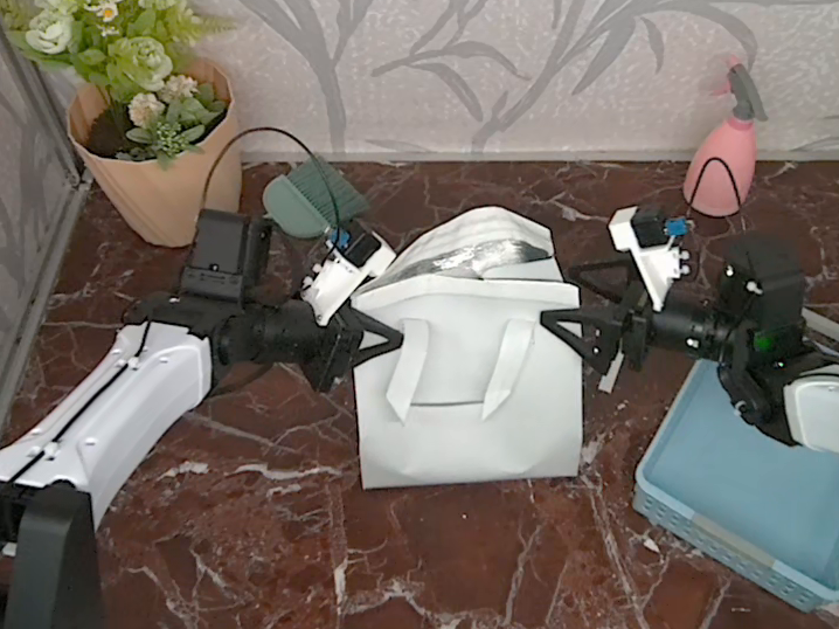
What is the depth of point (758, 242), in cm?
117.9
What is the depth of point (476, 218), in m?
0.82
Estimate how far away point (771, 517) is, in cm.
90.4
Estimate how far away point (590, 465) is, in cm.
94.2
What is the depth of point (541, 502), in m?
0.92
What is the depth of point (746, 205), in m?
1.18
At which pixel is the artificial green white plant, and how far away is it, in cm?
(152, 108), 101.2 cm
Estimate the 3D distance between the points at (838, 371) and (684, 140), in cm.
64.0
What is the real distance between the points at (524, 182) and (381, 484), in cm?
48.0
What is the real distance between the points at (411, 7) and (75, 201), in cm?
56.3
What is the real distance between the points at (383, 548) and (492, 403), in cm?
19.8
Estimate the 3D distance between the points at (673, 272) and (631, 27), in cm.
45.5
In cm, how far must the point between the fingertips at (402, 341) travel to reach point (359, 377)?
5.4
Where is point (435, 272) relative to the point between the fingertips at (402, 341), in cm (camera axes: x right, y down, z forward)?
3.2, -6.7, 0.1
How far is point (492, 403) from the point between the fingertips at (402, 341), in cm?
10.6
